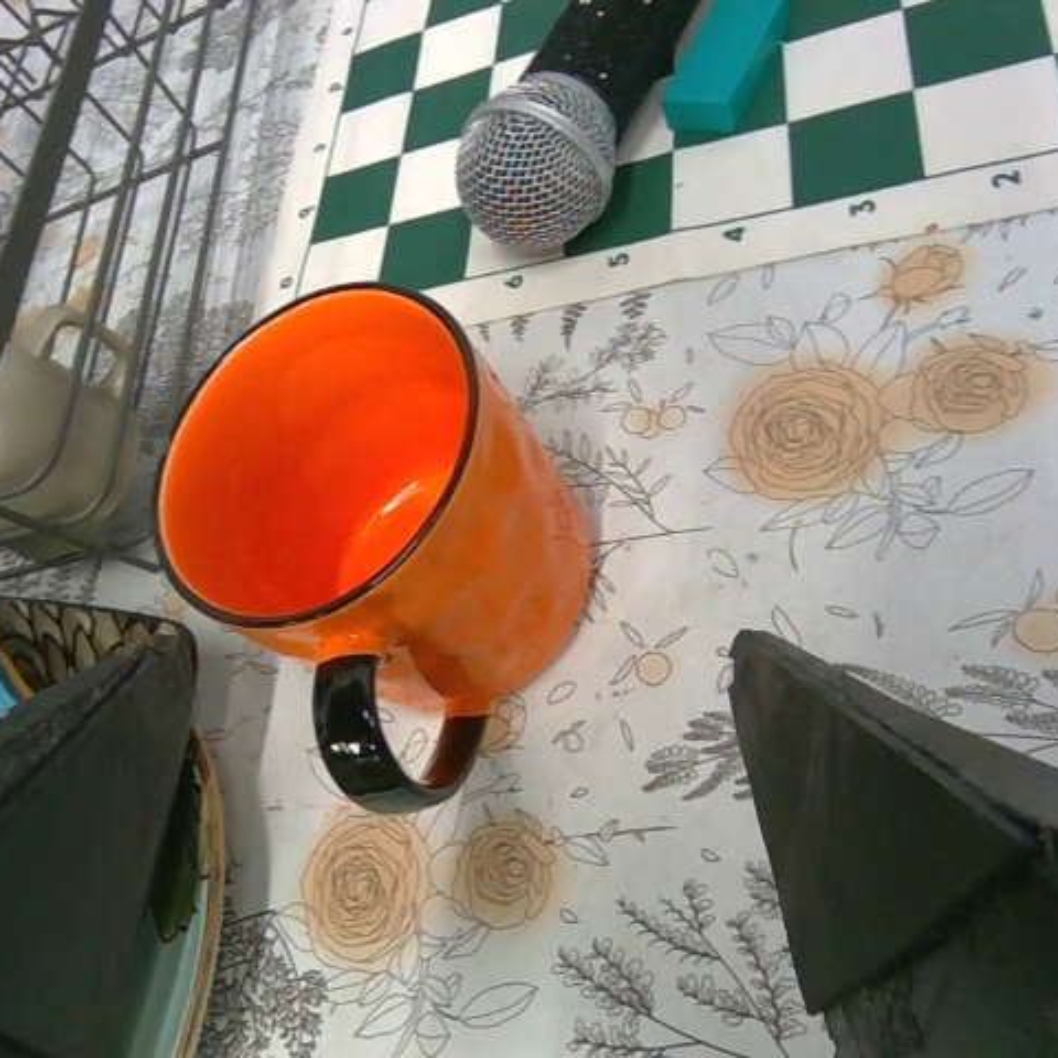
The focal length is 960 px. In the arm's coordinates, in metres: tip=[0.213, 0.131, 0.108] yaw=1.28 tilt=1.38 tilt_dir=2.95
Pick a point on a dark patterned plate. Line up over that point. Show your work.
Dark patterned plate: at (71, 640)
Going straight down, the gripper lands at: (651, 797)
Gap right in the picture ~ -0.169 m
Gap up in the picture ~ 0.057 m
Picture right, in the arm's axes = (cos(yaw), sin(yaw)) = (cos(1.28), sin(1.28)) = (0.287, 0.958)
Picture up, in the arm's axes = (-sin(yaw), cos(yaw)) = (-0.958, 0.287)
Move = gap right * picture right + gap up * picture up = -0.169 * (0.287, 0.958) + 0.057 * (-0.958, 0.287) = (-0.103, -0.146) m
New position = tip + move = (0.213, 0.131) + (-0.103, -0.146) = (0.110, -0.015) m
Length of the move = sqrt((-0.103)**2 + (-0.146)**2) = 0.179 m
Lined up before moving (within 0.02 m)? 0.179 >= 0.02, so no
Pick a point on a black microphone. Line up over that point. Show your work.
Black microphone: at (536, 162)
Going straight down, the gripper lands at: (651, 797)
Gap right in the picture ~ -0.005 m
Gap up in the picture ~ 0.180 m
Picture right, in the arm's axes = (cos(yaw), sin(yaw)) = (cos(1.28), sin(1.28)) = (0.287, 0.958)
Picture up, in the arm's axes = (-sin(yaw), cos(yaw)) = (-0.958, 0.287)
Move = gap right * picture right + gap up * picture up = -0.005 * (0.287, 0.958) + 0.180 * (-0.958, 0.287) = (-0.174, 0.047) m
New position = tip + move = (0.213, 0.131) + (-0.174, 0.047) = (0.039, 0.178) m
Length of the move = sqrt((-0.174)**2 + 0.047**2) = 0.180 m
Lined up before moving (within 0.02 m)? 0.180 >= 0.02, so no
